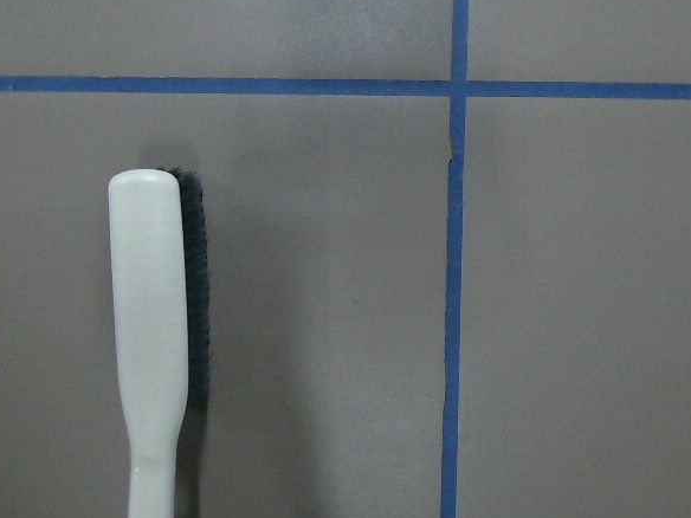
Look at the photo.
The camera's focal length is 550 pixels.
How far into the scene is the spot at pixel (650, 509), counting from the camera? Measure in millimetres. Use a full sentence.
In camera coordinates, the spot at pixel (650, 509) has a depth of 358 millimetres.
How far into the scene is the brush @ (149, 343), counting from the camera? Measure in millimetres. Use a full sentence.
In camera coordinates, the brush @ (149, 343) has a depth of 308 millimetres.
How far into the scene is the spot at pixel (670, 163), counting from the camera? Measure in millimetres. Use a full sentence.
In camera coordinates, the spot at pixel (670, 163) has a depth of 345 millimetres.
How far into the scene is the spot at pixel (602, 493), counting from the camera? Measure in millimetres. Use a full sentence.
In camera coordinates, the spot at pixel (602, 493) has a depth of 358 millimetres.
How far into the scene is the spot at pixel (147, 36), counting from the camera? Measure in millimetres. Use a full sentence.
In camera coordinates, the spot at pixel (147, 36) has a depth of 348 millimetres.
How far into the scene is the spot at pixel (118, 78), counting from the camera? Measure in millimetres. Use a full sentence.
In camera coordinates, the spot at pixel (118, 78) has a depth of 350 millimetres.
